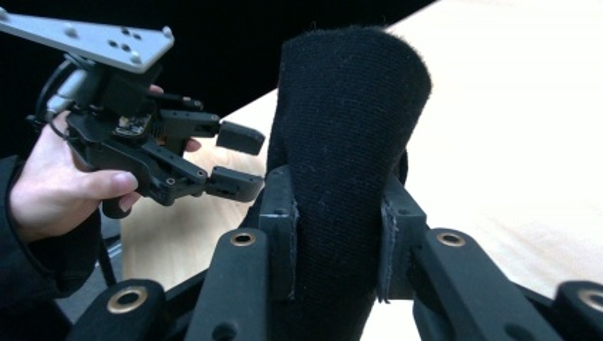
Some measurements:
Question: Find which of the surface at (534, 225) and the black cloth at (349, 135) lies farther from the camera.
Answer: the surface at (534, 225)

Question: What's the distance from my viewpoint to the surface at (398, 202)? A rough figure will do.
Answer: 80 millimeters

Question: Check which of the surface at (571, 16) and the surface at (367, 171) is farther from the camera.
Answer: the surface at (571, 16)

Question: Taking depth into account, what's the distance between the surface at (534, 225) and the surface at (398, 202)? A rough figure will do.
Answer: 167 millimeters

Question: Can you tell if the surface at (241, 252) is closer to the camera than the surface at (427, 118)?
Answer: yes

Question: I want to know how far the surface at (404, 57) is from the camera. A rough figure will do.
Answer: 76 millimeters

